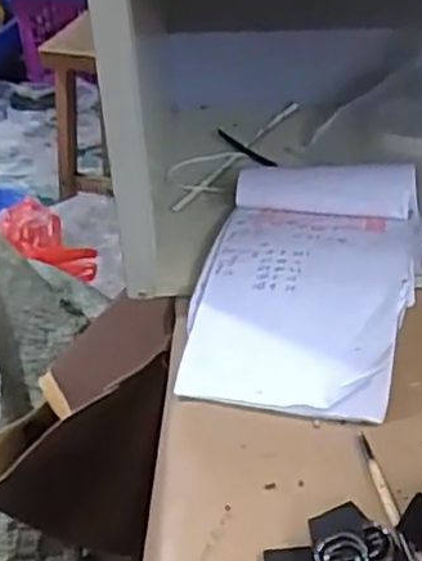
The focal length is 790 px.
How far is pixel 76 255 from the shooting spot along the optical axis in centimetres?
155.9

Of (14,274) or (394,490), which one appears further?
(14,274)

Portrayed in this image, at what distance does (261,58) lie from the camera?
85.2 cm

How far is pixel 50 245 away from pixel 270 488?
4.157ft

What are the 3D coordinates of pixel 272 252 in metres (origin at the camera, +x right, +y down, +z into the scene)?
(0.044, -0.019, 0.570)

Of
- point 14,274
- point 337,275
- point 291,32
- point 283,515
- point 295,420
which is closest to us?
point 283,515

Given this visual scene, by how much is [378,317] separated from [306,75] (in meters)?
0.43

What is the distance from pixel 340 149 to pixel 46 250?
0.94 meters

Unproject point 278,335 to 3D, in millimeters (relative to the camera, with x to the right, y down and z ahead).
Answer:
(44, 36, 519)

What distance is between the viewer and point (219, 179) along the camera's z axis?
70.1 cm

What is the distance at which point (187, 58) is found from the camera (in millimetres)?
830

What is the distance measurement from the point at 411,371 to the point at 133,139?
43.5cm

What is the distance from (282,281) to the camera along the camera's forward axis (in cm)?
55.3

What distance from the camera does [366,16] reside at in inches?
32.20

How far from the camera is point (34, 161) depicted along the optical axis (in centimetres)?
248.8

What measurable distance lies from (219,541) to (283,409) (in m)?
0.10

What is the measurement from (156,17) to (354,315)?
0.37 metres

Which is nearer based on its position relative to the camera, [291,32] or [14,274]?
[291,32]

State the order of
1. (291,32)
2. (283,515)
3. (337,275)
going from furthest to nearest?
(291,32), (337,275), (283,515)

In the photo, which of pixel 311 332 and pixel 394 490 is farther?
pixel 311 332

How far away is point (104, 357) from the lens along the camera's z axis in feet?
2.23

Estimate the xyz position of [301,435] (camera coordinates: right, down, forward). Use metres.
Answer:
(0.053, 0.091, 0.459)

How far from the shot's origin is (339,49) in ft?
2.82
